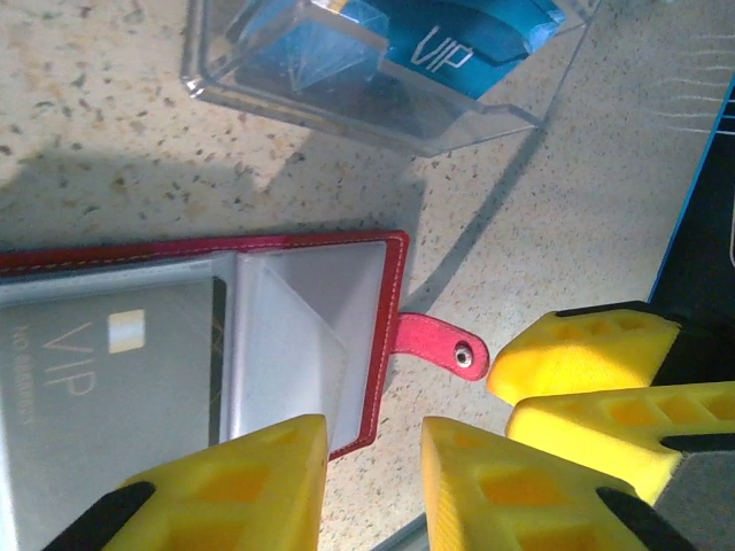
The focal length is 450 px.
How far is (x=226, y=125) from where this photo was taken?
12.5 centimetres

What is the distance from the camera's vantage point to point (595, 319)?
0.529 feet

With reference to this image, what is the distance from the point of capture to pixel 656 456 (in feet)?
0.336

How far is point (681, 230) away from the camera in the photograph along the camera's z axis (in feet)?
1.895

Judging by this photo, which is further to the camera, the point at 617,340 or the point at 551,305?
the point at 551,305

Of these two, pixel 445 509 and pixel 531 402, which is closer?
pixel 445 509

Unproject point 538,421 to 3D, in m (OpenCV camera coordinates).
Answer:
(0.046, 0.040, 0.121)

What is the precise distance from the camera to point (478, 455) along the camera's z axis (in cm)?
7.2

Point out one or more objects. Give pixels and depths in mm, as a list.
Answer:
- grey card (86, 362): 108 mm
- blue card (459, 47): 130 mm

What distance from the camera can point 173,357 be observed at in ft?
0.406

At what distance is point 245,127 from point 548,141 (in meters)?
0.189

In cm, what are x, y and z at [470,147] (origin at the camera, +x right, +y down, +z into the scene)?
(4.7, -5.8, 20.5)

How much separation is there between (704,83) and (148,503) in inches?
21.56

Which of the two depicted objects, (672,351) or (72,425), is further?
(672,351)

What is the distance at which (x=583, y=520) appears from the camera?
56 millimetres

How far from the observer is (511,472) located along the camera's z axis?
0.227 feet

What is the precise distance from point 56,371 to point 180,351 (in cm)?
2.9
